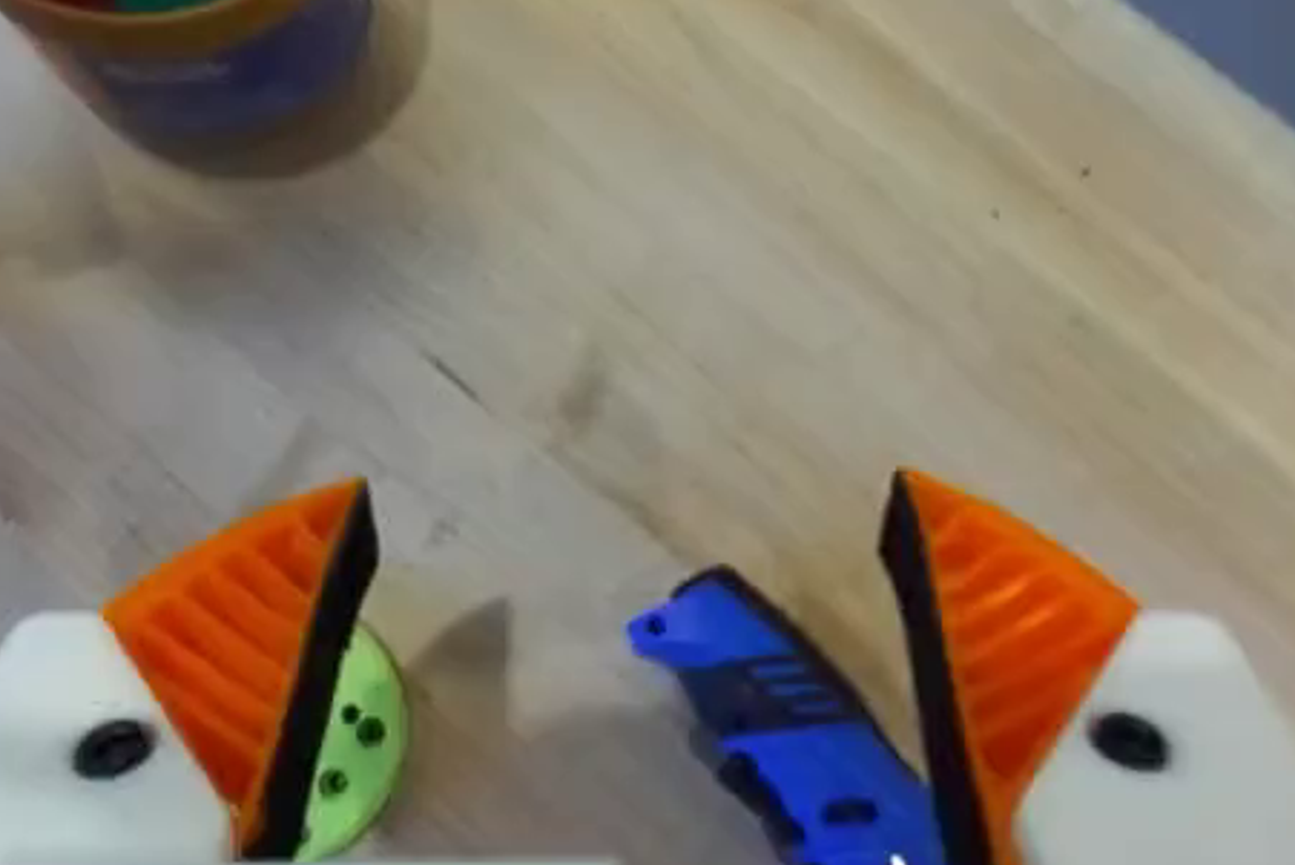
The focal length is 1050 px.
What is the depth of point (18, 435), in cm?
37.9
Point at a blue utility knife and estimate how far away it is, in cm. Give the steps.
Pixel: (811, 785)
Opposite edges: (769, 835), (889, 740)
Span in the image = √((889 - 769)² + (835 - 740)²) = 153 px
Actual span ≈ 4.9 cm
Depth = focal length × actual span / span in the image = 1050 × 4.9 / 153 = 33.6 cm
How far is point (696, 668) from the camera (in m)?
0.342
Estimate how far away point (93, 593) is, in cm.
36.9
